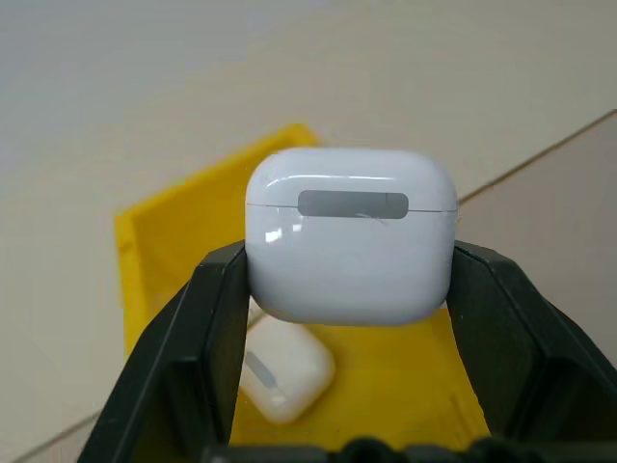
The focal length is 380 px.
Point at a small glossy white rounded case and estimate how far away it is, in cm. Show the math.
Location: (350, 227)
Opposite edges: (246, 236), (453, 236)
Apparent size = 453 - 246 = 207 px
Real size ~ 4.7 cm
Depth = focal length * real size / apparent size = 380 * 4.7 / 207 = 8.6 cm
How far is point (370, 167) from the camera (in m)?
0.085
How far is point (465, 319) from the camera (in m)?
0.085
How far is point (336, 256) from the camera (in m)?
0.085
